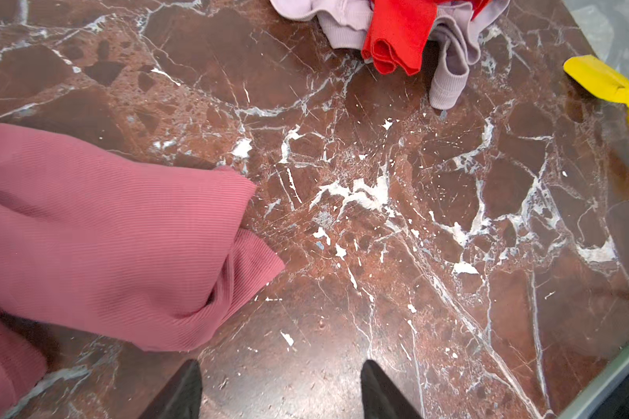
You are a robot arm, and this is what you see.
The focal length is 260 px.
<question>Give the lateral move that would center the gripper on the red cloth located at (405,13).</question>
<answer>Right: 11.6 cm.</answer>
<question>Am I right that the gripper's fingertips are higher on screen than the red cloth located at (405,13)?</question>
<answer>No.</answer>
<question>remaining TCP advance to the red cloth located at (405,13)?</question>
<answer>23.9 cm.</answer>
